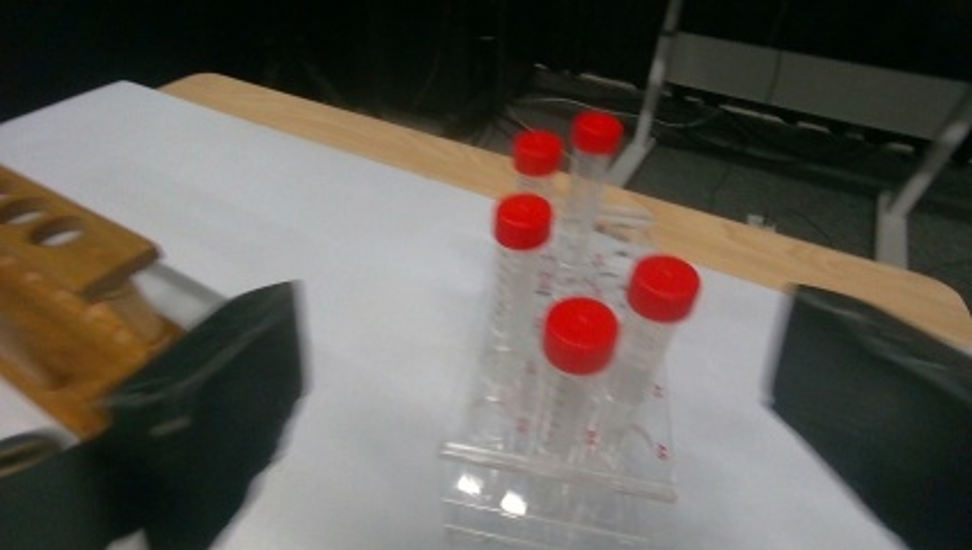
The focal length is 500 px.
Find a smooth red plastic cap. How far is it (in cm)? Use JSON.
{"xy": [523, 211], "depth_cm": 17.1}
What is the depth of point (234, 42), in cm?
138.0
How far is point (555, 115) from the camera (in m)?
1.85
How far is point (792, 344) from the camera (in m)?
0.08
